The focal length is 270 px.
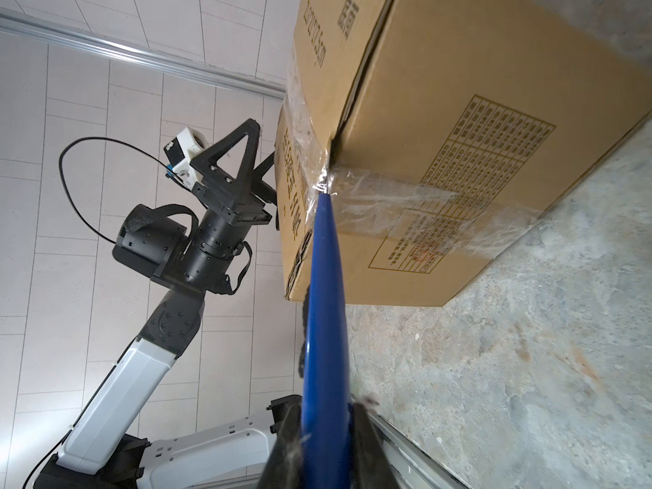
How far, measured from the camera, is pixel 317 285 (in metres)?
0.102

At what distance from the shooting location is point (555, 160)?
0.188 m

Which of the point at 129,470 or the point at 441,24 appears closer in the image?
the point at 441,24

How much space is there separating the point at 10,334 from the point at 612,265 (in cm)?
101.9

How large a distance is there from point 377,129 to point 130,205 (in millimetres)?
773

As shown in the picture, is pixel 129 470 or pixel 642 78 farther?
pixel 129 470

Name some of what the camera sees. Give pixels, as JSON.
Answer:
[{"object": "blue cutter", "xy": [325, 296]}, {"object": "tape", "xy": [388, 190]}]

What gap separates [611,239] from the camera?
188 mm

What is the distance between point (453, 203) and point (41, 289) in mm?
888

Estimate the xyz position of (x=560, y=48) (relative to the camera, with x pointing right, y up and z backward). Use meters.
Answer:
(0.112, 0.087, -0.141)

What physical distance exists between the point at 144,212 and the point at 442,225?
1.072 ft

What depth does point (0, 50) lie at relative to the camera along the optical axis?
656 millimetres

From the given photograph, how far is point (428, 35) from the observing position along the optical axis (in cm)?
12.7

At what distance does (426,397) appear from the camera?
1.081ft

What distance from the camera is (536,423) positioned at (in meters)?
0.214

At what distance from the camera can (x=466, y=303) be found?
0.291 metres

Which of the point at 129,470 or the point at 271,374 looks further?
the point at 271,374

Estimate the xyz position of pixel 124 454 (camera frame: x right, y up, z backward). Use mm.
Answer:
(-280, -272, -356)
